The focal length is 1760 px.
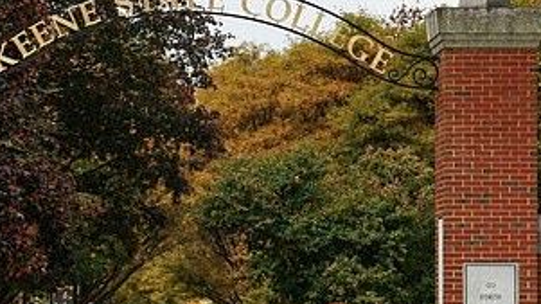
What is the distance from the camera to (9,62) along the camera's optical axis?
19602 millimetres

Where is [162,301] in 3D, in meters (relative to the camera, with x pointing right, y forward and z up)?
(-4.85, 78.85, -6.72)

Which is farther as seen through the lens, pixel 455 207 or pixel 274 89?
pixel 274 89

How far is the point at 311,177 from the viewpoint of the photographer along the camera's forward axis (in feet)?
117

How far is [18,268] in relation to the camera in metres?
28.1

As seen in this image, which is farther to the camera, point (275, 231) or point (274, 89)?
point (274, 89)

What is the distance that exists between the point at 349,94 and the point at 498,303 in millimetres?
39843

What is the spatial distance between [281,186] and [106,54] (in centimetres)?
606

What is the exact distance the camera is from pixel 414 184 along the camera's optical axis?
3501 centimetres

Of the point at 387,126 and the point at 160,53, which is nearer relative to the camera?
the point at 160,53

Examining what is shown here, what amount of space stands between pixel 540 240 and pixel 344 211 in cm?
1498

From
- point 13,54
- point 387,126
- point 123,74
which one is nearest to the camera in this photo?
point 13,54

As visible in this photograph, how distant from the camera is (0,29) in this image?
27.6 meters

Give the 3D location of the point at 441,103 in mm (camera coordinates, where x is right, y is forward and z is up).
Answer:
(1849, 19190, 525)

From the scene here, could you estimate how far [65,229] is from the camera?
103ft

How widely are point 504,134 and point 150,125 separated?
2151 cm

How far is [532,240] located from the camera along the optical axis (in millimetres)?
18864

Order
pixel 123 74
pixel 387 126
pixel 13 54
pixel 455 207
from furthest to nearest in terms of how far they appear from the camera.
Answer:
pixel 387 126 > pixel 123 74 > pixel 13 54 > pixel 455 207

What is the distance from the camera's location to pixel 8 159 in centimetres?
2930

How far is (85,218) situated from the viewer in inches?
1647

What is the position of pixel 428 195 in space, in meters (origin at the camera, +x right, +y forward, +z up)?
(3.07, 34.36, -0.84)

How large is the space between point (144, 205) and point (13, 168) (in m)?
16.0

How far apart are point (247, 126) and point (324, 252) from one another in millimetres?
26842
